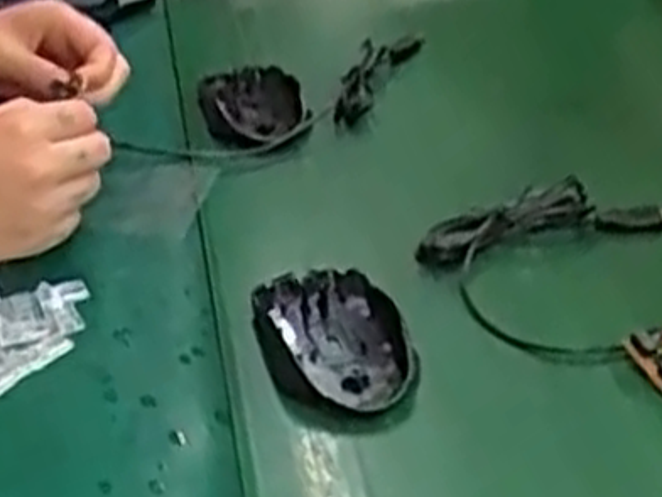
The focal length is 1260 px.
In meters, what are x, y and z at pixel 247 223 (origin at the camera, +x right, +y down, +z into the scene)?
(-0.048, -0.014, 0.719)

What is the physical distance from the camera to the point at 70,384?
58.7 cm

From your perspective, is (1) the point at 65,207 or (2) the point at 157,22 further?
(2) the point at 157,22

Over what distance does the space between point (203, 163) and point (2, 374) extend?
9.47 inches

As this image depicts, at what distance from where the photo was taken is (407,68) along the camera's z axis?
0.937 meters

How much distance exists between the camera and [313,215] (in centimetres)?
71.8

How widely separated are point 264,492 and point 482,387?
0.431 ft

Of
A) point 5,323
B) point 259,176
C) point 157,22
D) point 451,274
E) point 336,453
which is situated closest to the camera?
point 336,453

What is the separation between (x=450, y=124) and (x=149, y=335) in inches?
11.36

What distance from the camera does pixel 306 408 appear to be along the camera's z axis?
582mm

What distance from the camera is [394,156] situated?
0.789 m

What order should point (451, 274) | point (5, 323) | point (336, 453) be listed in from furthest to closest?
point (451, 274), point (5, 323), point (336, 453)

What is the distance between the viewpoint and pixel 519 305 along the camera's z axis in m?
0.670

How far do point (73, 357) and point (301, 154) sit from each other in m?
0.256

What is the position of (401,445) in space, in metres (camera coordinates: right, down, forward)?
(0.031, 0.088, 0.569)

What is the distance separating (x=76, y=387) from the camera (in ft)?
1.913

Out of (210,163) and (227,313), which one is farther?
(210,163)

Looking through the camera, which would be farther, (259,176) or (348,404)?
(259,176)

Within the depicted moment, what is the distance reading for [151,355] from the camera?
60.1 centimetres

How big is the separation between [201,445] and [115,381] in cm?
6.5

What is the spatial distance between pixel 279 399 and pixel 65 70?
0.264 metres

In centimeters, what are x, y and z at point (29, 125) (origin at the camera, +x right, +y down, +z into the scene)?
(-15.2, -6.3, 62.7)

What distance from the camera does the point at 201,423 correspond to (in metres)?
0.561
